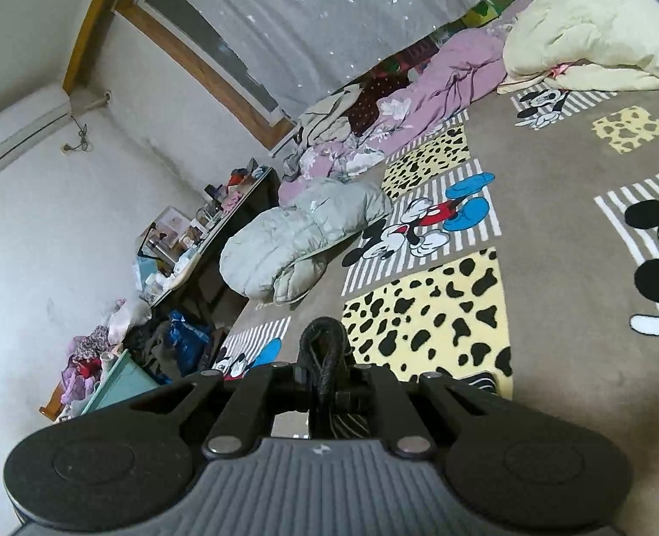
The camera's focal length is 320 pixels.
Query: What distance separates the point at (278, 306) from the point at (385, 37) in inches? Format: JSON
Result: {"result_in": 47.5}
Query: Work out how far the point at (148, 130) is from the camera's viewpoint. Measure in inches. Format: JSON
Result: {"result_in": 73.2}
Query: What is the depth value of the point at (105, 351) in inches? Format: JSON
Result: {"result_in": 45.6}
Query: Camera distance of the point at (108, 122) in inches? Format: JSON
Result: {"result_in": 69.1}
Query: Tell me the distance between the camera and the point at (409, 47). Measure in inches. Format: JSON
Result: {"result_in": 46.2}
Query: What's the depth to the point at (278, 306) in inches? Format: JSON
Result: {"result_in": 32.9}
Query: How far is the point at (306, 85) from where the picture was taken in inches? Format: JSON
Result: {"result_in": 54.2}
